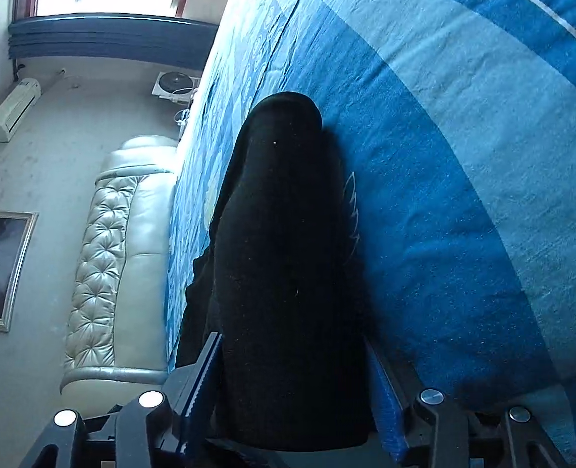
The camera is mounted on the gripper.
- Out of the surface at column 270, row 65 and the surface at column 151, row 272, which is closer in?
= surface at column 270, row 65
- Out of the surface at column 430, row 192 and the surface at column 173, row 439, which is closer in?
= surface at column 173, row 439
- Out of the surface at column 331, row 316 and the surface at column 264, row 144, which is closer in?
= surface at column 331, row 316
- Tell me the distance from the camera to the surface at column 77, row 167. Give it in cm. Leave out the unit.
= 198.1
- Say how far the surface at column 151, row 272 is from the surface at column 331, row 316. Give it in cm. Leave out the unit.
= 154.7
- Could you tell me how far apart the surface at column 77, row 167 and the surface at column 270, row 65 really are, in cm? Leave out the unit.
= 238.8
- Please compute the straight-line distance between the surface at column 430, row 192 and the surface at column 264, row 144. Give it in cm. Leave out the unit.
= 7.7
